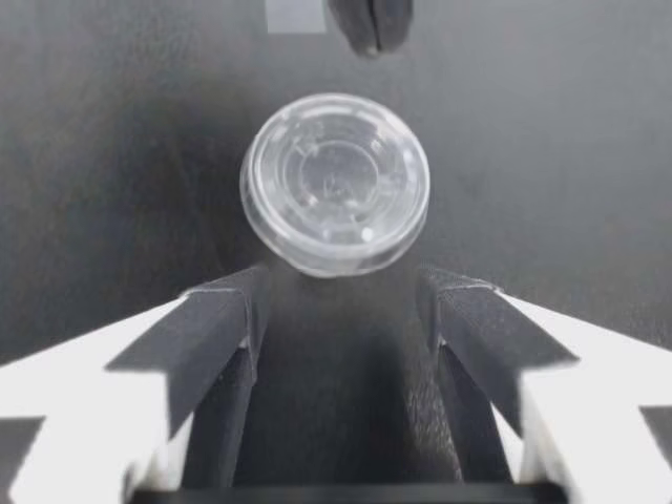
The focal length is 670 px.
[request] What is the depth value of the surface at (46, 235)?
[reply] 16.8 cm.
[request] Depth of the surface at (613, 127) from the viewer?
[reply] 20.7 cm.
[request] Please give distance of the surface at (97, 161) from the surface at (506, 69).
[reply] 12.4 cm.
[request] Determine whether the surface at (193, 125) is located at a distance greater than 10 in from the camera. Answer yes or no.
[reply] No.
